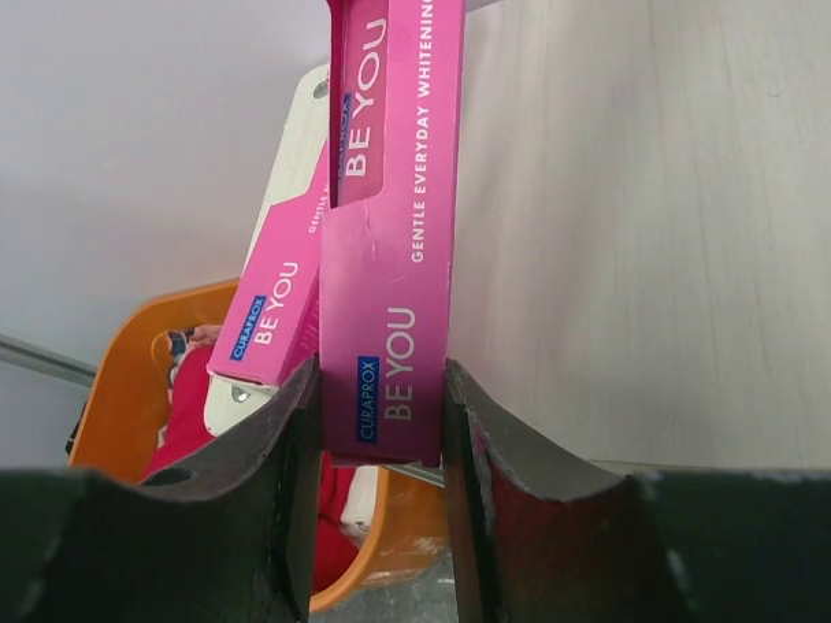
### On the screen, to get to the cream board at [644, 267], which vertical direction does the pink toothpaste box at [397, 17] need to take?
Down.

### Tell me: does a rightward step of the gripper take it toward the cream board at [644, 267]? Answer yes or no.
Yes.

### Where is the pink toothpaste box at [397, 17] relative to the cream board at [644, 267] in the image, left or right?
Left.

